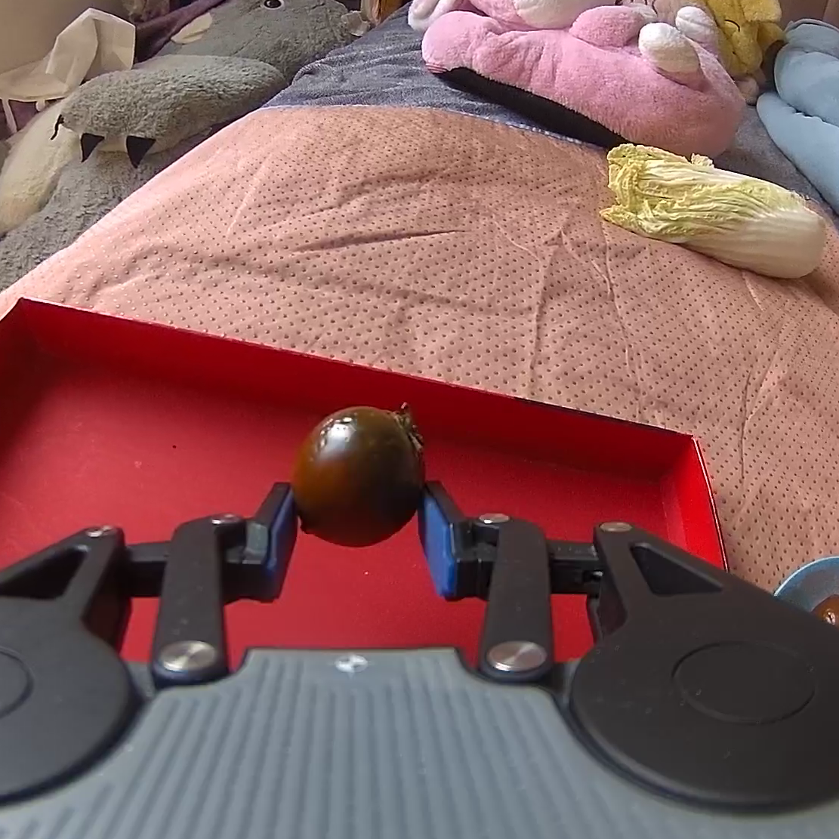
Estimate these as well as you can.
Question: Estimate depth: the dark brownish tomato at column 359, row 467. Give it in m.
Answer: ~0.132 m

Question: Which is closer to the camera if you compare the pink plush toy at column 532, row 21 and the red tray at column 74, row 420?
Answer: the red tray

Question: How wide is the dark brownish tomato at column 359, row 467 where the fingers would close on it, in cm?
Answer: ~3.3 cm

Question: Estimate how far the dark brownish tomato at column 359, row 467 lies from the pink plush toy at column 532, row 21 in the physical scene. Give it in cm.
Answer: ~56.2 cm

